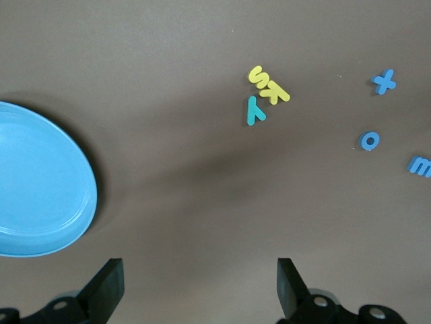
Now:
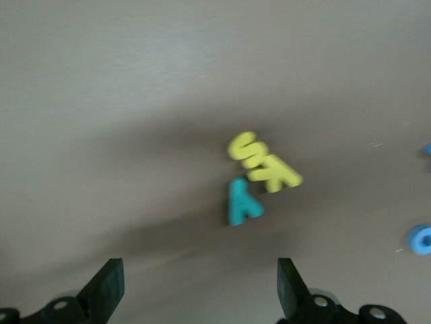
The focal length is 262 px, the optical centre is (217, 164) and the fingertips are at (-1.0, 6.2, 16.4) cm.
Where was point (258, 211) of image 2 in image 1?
[264, 116]
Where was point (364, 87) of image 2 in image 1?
[332, 37]
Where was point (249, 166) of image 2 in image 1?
[259, 87]
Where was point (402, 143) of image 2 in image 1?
[356, 75]
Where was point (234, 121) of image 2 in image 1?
[250, 59]
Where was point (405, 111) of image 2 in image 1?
[358, 54]
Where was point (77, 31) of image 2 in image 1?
out of view
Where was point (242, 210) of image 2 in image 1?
[254, 115]
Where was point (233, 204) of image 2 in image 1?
[249, 111]
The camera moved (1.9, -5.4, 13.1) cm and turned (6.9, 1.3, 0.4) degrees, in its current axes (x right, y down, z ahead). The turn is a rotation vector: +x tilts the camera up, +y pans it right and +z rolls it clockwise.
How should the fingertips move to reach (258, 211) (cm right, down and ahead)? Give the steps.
In image 1: (264, 116)
Lens distortion: small
With the camera's turn undone = (264, 116) rotated by (-6.9, -1.3, -0.4) degrees = (257, 148)
Shift in y = 148 - 211 = -63 px
Pixels from centre = 148 - 164 = -16 px
Depth = (focal length * move down - pixels from centre * move ahead) / shift = (262 * (-5.4) - (-16) * 13.1) / (-63) = (-1414.8 - (-209.6)) / (-63) = -1205.2 / (-63) = 19.1 cm
Right of the camera = (x - centre x) * depth / focal length = (258 - 217) * 19.1 / 262 = 3.0 cm
Down from the camera = (y - centre y) * depth / focal length = (211 - 164) * 19.1 / 262 = 3.4 cm
Offset = (right, down, depth) - fingertips = (3.0, 3.4, 19.1) - (-1.0, 6.2, 16.4) = (4.0, -2.8, 2.7) cm
If I closed now, would that point be between the fingertips? no
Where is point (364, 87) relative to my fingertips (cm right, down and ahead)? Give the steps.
In image 1: (332, 37)
Lens distortion: small
With the camera's turn undone = (332, 37) rotated by (-6.9, -1.3, -0.4) degrees = (319, 74)
Shift in x = 319 - 364 = -45 px
Pixels from centre = 319 - 217 = 102 px
Depth = (focal length * move right - pixels from centre * move ahead) / shift = (262 * 1.9 - 102 * 13.1) / (-45) = (497.8 - 1336.2) / (-45) = -838.4 / (-45) = 18.6 cm
Right of the camera = (x - centre x) * depth / focal length = (364 - 217) * 18.6 / 262 = 10.4 cm
Down from the camera = (y - centre y) * depth / focal length = (87 - 164) * 18.6 / 262 = -5.5 cm
Offset = (right, down, depth) - fingertips = (10.4, -5.5, 18.6) - (-1.0, 6.2, 16.4) = (11.4, -11.7, 2.2) cm
If I closed now, would that point be between the fingertips? no
